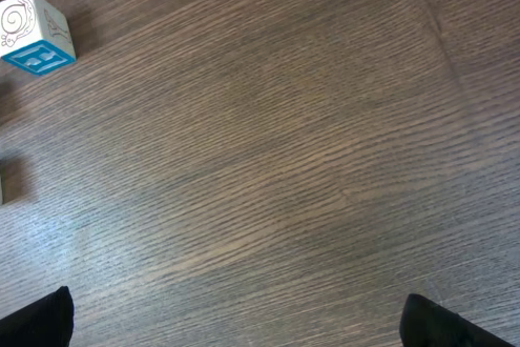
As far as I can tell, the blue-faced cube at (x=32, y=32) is 18.8 centimeters from the camera.
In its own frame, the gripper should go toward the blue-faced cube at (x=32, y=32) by 11.5 centimeters left and 7.0 centimeters up.
